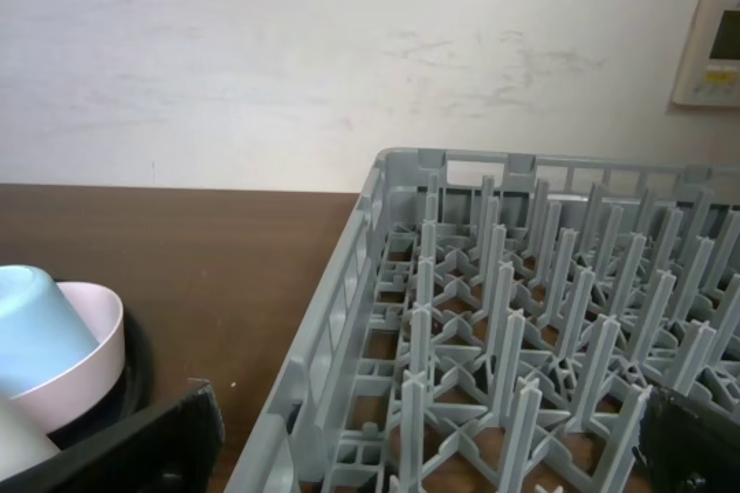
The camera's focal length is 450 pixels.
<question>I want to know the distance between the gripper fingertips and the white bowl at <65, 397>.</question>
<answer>roughly 0.28 metres</answer>
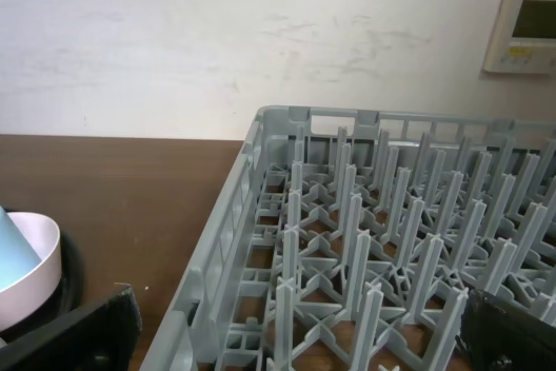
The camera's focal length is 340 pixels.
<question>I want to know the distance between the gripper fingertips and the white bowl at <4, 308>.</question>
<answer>roughly 0.29 metres</answer>
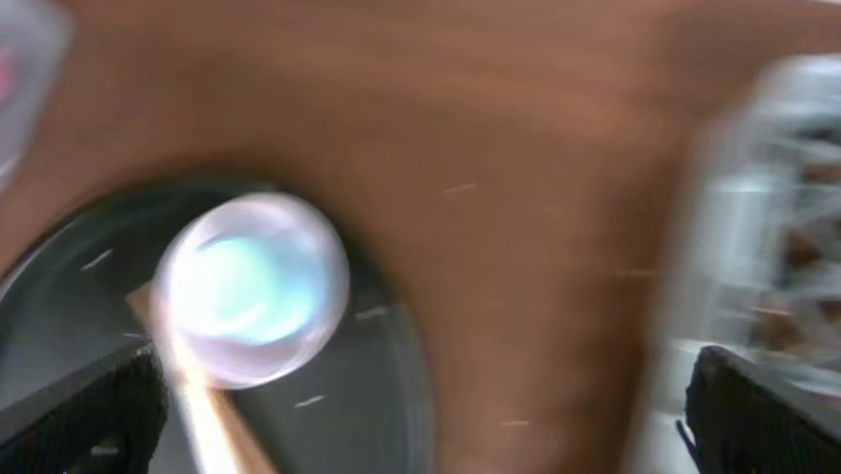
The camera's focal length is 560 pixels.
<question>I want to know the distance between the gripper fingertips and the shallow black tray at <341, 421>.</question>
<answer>roughly 0.31 metres</answer>
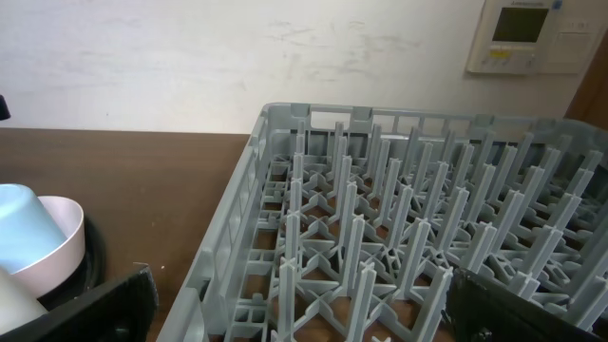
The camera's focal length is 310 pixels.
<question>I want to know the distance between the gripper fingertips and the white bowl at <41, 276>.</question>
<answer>roughly 0.28 metres</answer>
